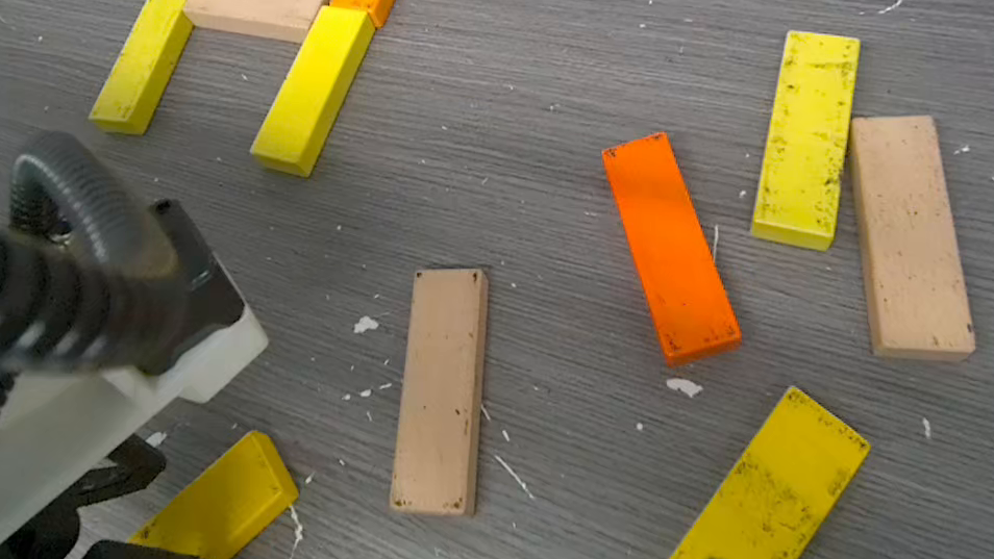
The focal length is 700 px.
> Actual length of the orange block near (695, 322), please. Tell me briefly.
Best guess, 8.6 centimetres.
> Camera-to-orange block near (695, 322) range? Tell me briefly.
25.8 centimetres or so.
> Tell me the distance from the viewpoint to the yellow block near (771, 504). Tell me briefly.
About 22.9 centimetres from the camera.
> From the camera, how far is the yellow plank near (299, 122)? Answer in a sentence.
The yellow plank near (299, 122) sits about 34.8 centimetres away.
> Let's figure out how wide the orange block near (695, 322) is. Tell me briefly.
Maybe 2.9 centimetres.
